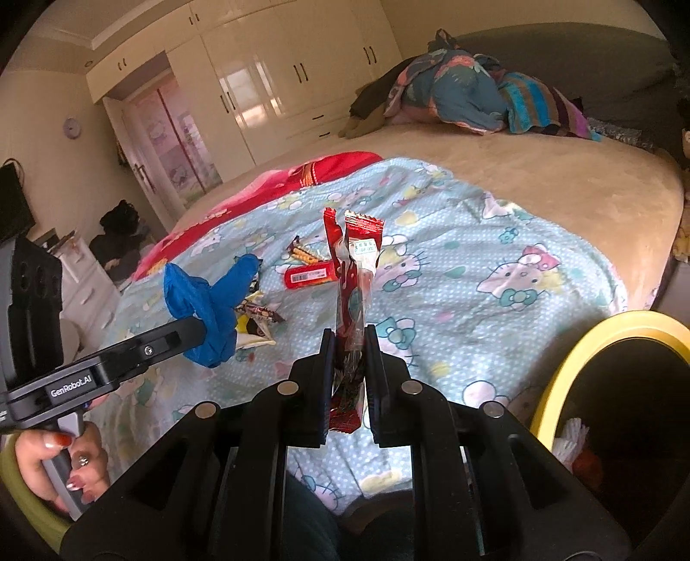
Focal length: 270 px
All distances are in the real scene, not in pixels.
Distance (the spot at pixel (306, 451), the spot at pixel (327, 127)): 2888 mm
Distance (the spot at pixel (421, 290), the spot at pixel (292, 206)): 423 mm
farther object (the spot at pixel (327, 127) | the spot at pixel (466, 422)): the spot at pixel (327, 127)
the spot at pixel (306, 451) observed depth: 201 mm
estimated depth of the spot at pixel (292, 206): 618 mm
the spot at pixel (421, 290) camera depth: 306 mm
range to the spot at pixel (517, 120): 715 mm
